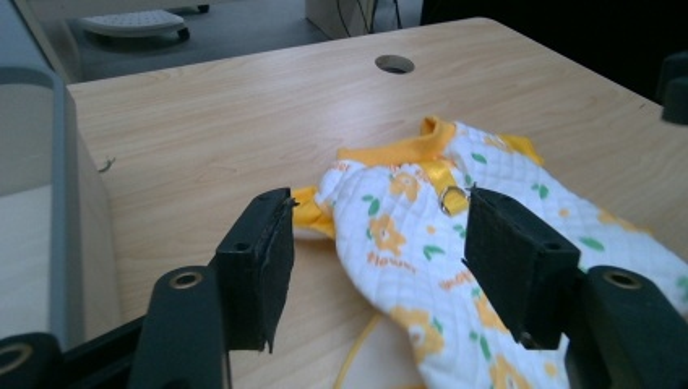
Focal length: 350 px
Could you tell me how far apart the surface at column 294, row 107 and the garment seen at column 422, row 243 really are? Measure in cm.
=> 20.0 cm
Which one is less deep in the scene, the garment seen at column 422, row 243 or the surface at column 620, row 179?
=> the garment seen at column 422, row 243
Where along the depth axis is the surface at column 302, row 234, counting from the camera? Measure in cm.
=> 23.9 cm
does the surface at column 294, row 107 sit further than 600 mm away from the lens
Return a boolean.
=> false
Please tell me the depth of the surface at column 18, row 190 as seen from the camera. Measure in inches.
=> 9.8 in
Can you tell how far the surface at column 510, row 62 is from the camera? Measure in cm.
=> 46.5 cm
